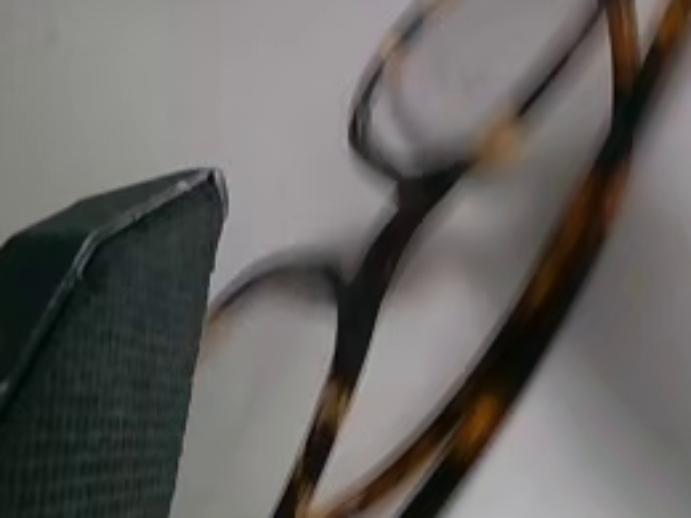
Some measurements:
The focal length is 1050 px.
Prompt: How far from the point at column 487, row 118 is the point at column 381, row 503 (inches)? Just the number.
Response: 2

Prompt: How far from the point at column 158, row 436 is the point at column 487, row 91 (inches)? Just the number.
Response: 3

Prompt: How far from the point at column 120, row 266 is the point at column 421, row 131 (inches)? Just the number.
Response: 3

